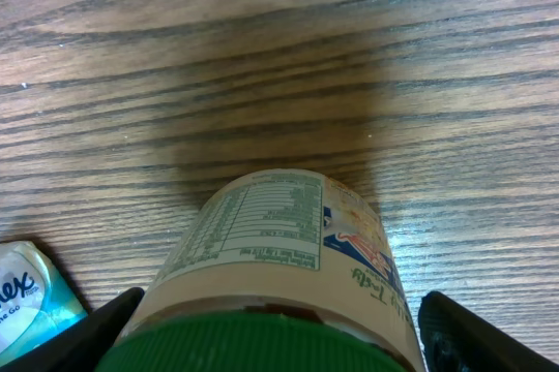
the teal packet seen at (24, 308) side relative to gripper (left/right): left
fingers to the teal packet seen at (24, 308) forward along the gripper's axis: 1.5cm
